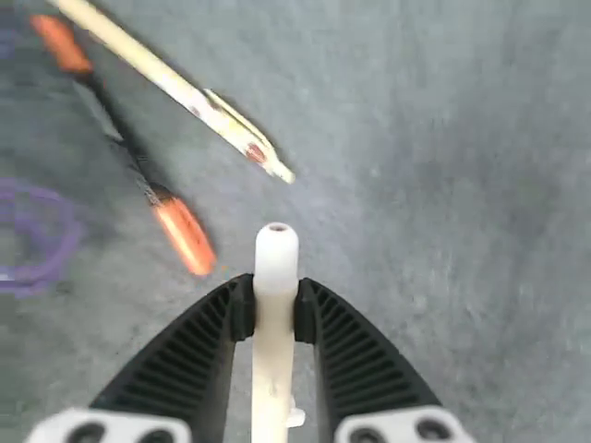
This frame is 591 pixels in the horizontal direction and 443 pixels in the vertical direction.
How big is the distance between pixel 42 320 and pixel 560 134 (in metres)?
0.299

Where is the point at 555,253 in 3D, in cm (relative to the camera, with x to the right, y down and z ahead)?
(14.1, 1.8, 23.5)

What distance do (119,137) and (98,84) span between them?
0.091 ft

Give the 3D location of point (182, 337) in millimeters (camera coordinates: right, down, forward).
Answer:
(-30, 28, 102)

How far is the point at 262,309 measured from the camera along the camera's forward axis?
0.418ft

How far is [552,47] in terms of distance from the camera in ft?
0.711

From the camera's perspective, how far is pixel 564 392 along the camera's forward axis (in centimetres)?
24.6

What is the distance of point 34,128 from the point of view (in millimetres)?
215

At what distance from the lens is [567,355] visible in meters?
0.243

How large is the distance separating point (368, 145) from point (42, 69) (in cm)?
17.1

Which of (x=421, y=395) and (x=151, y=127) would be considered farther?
(x=151, y=127)

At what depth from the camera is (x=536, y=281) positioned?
23.7cm

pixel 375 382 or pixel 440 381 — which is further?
pixel 440 381

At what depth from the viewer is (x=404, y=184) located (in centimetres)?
22.6

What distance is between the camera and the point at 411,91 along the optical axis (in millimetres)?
218

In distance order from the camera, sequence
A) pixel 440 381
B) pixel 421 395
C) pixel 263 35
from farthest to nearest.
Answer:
pixel 440 381
pixel 263 35
pixel 421 395

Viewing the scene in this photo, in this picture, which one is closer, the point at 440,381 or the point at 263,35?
the point at 263,35

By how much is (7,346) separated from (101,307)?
5.8cm

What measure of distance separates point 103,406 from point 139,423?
0.010 m

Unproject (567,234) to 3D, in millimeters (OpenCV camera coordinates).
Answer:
(147, 7, 233)

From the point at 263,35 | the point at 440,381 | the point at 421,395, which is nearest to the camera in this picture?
the point at 421,395

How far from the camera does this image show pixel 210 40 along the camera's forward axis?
21.0 cm

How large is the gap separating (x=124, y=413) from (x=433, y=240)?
0.189m
